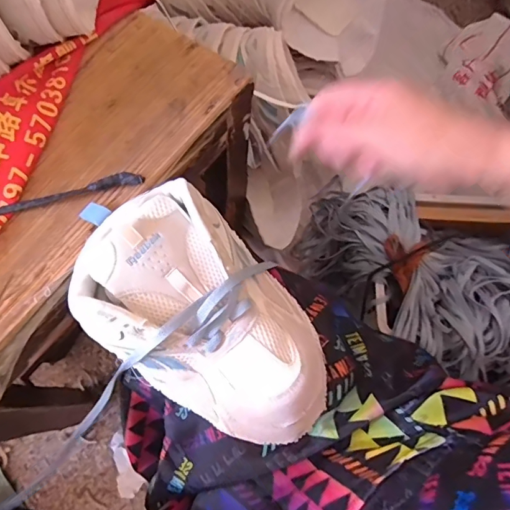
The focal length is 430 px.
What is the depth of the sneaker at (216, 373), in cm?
33.9
